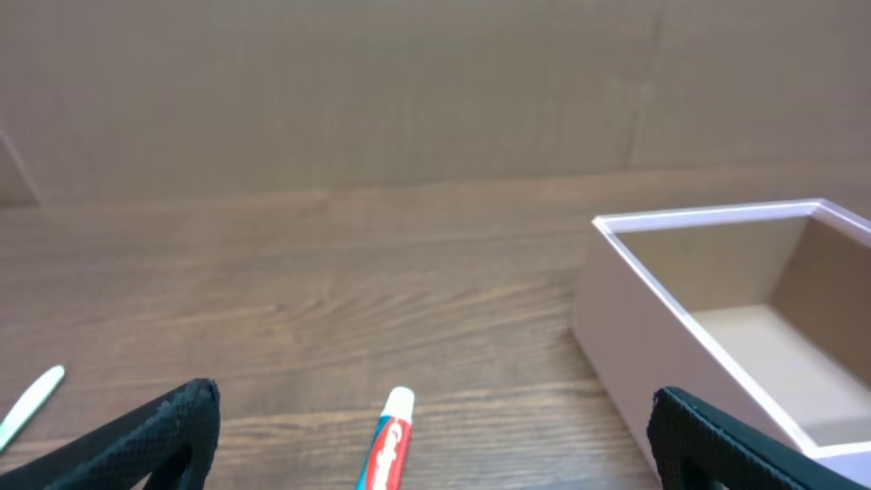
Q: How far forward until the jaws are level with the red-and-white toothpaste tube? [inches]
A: The approach depth from the fingertips to the red-and-white toothpaste tube is about 3.9 inches.
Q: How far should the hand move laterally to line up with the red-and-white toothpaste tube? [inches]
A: The TCP must translate sideways to align with the red-and-white toothpaste tube, by 1.1 inches to the left.
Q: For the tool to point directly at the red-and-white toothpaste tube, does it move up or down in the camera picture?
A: In the gripper's camera frame, the direction toward the red-and-white toothpaste tube is down.
